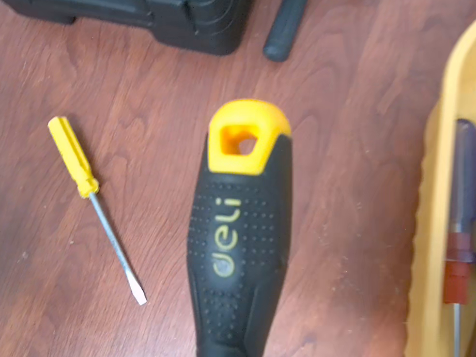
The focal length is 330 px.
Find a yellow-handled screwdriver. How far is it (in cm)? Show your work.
Location: (60, 129)
Edges: (55, 117), (143, 304)
Size in pixels = √((143 - 55)² + (304 - 117)²) = 207 px
Actual size ≈ 16.1 cm
Distance = focal length × actual size / size in pixels = 330 × 16.1 / 207 = 25.7 cm
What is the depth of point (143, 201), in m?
0.258
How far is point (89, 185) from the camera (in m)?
0.258
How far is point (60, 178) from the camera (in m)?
0.279
